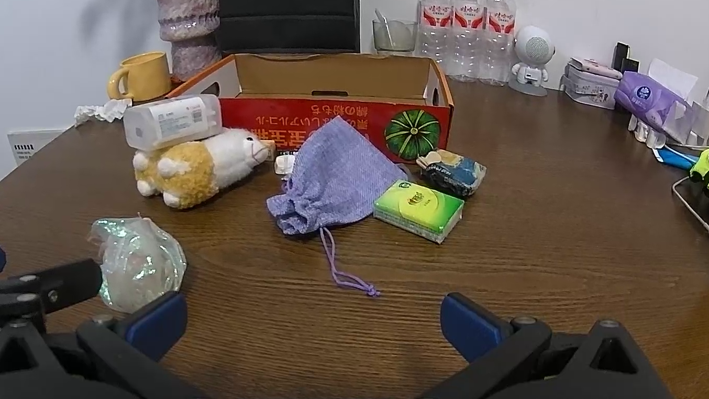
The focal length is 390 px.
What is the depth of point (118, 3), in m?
0.784
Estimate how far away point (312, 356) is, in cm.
23.2
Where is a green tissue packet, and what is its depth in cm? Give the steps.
Pixel: (419, 211)
Edges: (381, 194), (456, 224)
Span in the image = sqrt((456 - 381)^2 + (224 - 194)^2) = 81 px
Physical span: about 7.0 cm
Depth = focal length * physical span / span in the image = 390 * 7.0 / 81 = 33.7 cm
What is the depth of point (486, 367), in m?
0.067
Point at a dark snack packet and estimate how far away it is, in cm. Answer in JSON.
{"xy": [453, 169], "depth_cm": 36.9}
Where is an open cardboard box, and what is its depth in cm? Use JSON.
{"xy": [288, 111], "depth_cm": 41.3}
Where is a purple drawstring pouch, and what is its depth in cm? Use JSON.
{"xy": [335, 182], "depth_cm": 35.2}
